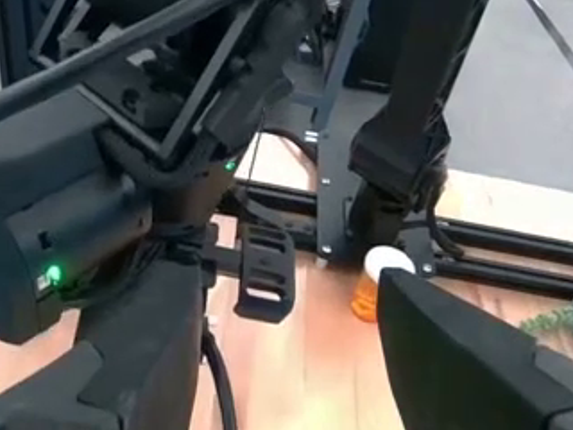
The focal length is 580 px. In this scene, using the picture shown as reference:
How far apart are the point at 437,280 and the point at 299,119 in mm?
1815

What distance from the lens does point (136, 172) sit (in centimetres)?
19.5

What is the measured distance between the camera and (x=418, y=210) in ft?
1.905

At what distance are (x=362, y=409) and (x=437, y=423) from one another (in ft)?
1.478

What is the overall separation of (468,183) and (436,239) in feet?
0.530

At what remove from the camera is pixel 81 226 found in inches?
7.43

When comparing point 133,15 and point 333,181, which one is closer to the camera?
point 133,15

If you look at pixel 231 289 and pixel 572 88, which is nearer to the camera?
pixel 231 289

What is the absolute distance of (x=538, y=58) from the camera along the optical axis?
293.9 cm

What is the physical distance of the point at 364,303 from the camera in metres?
0.574

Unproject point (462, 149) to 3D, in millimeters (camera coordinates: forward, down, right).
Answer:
(2235, -248, 655)

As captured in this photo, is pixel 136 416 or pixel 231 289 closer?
pixel 136 416

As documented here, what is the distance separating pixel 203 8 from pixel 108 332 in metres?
0.119

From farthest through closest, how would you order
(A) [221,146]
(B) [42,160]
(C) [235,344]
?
(C) [235,344] → (A) [221,146] → (B) [42,160]

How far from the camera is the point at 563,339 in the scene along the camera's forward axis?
62.0cm

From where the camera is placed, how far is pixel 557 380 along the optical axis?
0.225 ft

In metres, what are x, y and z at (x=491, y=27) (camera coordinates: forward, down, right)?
(3.108, -0.985, 1.068)

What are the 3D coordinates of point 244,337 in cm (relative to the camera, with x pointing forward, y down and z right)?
(53.4, 11.2, -4.0)

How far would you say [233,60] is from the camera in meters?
0.181

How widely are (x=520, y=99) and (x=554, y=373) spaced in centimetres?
277.6

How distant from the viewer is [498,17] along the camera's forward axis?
10.569ft

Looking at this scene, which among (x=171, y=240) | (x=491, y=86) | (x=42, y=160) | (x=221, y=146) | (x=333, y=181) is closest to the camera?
(x=42, y=160)

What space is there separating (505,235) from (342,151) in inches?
8.36
